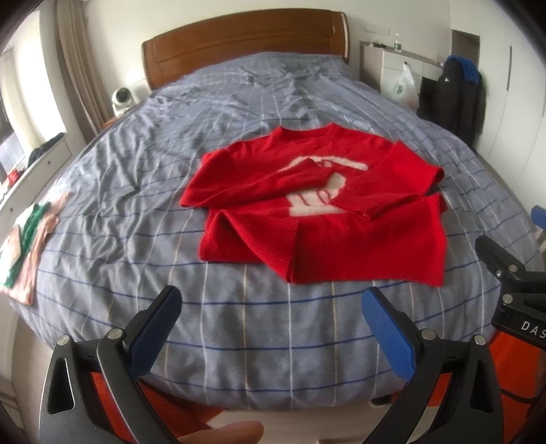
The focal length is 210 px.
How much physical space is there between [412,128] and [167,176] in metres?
0.656

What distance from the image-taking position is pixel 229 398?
0.523 ft

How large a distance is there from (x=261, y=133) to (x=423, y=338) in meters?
0.507

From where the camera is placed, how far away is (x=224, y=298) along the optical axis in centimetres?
22.4

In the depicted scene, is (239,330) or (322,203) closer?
(239,330)

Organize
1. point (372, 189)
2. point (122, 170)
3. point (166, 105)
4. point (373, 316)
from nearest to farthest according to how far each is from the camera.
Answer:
point (373, 316)
point (372, 189)
point (122, 170)
point (166, 105)

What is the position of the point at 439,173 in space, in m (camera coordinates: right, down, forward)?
(0.301, -0.090, 0.290)

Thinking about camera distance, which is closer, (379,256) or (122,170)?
(379,256)

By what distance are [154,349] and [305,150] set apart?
408 millimetres

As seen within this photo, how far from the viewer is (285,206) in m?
0.298

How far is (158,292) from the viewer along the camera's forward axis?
232 millimetres

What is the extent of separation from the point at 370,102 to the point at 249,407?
0.875 metres

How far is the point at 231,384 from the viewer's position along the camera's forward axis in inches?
6.49

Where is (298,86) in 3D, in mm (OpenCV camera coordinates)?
(116, -618, 825)

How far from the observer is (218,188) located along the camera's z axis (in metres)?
0.323

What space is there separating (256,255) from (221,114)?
0.586 meters

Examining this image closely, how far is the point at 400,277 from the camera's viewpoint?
21.3 cm

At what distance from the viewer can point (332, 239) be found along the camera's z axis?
238 millimetres

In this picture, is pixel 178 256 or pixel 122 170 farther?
pixel 122 170

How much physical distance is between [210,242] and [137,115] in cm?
112.4

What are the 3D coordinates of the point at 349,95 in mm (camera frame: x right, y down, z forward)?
(310, -510, 711)

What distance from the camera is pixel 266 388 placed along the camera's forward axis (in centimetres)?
16.0

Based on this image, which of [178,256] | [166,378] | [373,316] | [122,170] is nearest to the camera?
[373,316]
